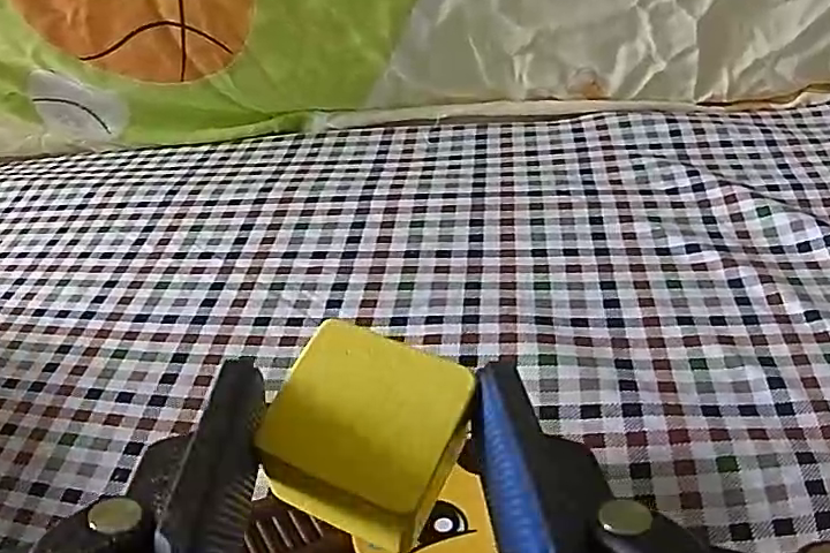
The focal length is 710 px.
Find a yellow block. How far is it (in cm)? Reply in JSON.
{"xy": [357, 441], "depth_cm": 10.5}
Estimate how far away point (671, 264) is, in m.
0.28
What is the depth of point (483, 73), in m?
0.40
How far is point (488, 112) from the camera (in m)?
0.41
